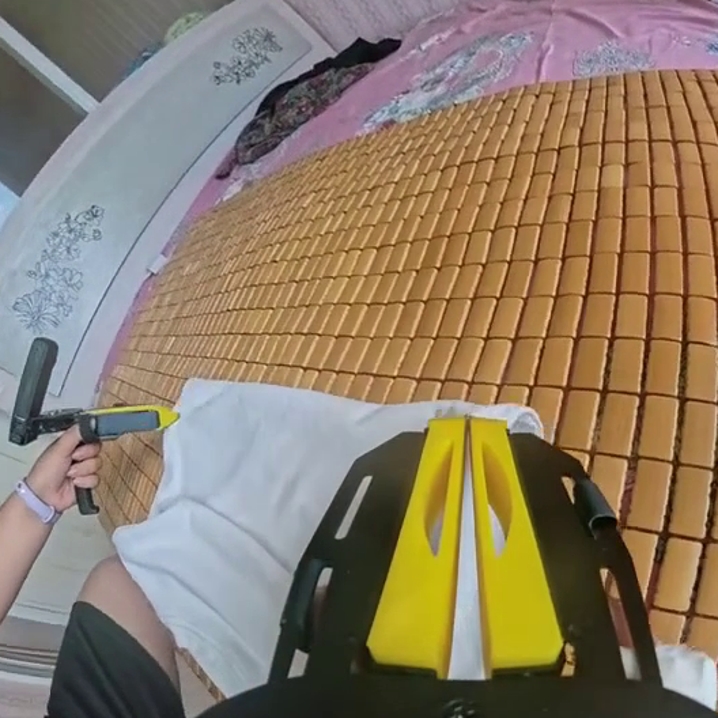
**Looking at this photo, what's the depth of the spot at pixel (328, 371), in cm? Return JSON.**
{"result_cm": 36.8}

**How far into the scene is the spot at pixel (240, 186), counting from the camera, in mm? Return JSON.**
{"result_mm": 1000}

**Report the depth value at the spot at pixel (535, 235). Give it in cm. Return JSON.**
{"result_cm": 29.0}

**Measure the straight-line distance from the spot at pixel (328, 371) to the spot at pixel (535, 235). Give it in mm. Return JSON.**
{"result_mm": 222}

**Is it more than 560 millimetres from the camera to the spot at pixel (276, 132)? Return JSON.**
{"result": true}

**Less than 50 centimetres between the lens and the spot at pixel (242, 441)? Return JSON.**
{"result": true}

